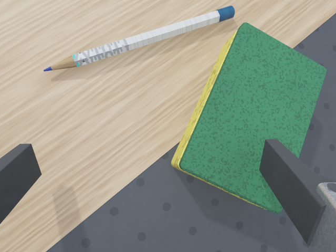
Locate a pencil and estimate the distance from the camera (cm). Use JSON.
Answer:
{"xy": [143, 38], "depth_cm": 12.5}

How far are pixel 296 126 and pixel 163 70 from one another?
0.081m

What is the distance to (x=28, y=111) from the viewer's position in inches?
4.54

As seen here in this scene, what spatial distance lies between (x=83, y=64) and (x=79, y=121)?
0.032 meters

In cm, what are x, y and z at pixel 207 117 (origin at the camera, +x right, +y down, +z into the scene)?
(1.9, -0.4, 10.4)

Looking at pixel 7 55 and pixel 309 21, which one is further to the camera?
pixel 309 21

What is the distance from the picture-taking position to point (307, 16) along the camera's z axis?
0.157 metres

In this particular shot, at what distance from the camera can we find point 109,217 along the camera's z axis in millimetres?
116

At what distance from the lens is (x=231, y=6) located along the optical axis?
138 millimetres

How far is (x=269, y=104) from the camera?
0.111 metres

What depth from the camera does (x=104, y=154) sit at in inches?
4.70

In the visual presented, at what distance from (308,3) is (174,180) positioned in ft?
0.537

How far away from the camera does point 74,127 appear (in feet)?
0.389

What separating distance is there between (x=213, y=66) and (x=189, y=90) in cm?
2.2

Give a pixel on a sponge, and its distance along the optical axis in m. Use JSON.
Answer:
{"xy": [249, 114], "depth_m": 0.108}

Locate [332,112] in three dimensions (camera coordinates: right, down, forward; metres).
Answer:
(0.117, -0.010, 0.151)

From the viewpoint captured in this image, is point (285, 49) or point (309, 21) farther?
point (309, 21)

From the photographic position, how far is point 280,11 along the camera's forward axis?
0.154m
